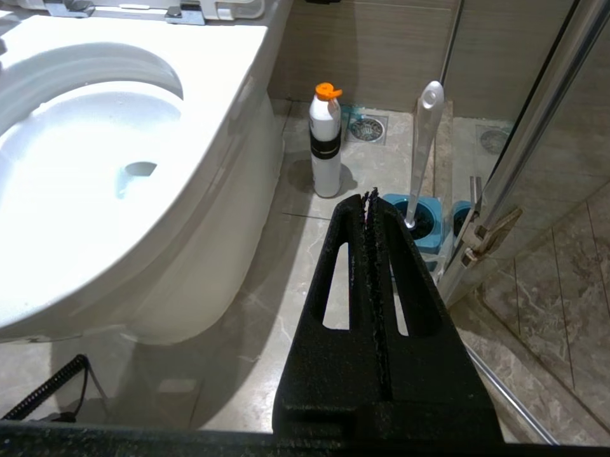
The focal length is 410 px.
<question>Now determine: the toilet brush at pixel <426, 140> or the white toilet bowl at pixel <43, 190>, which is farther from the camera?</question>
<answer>the white toilet bowl</answer>
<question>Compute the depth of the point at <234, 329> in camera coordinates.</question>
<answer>0.76 meters</answer>
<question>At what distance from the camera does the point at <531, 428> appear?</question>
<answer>0.60 meters</answer>
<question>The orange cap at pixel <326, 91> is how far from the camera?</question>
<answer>0.71 meters</answer>
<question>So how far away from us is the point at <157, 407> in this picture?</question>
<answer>0.70 meters</answer>
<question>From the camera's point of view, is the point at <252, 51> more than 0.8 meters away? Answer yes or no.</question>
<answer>no</answer>
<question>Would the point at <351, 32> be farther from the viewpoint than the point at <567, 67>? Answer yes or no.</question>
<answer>yes</answer>
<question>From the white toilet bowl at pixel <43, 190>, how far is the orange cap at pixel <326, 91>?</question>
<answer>0.47 meters</answer>
